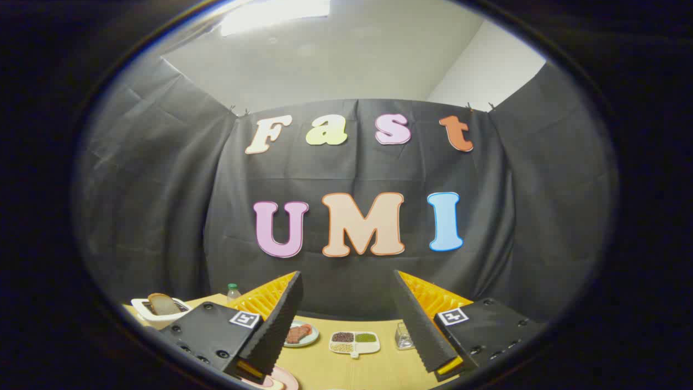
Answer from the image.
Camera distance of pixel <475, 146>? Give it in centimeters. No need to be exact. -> 78
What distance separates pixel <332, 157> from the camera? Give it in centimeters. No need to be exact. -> 84
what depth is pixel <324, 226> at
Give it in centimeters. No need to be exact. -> 74
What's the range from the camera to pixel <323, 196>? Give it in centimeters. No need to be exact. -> 78
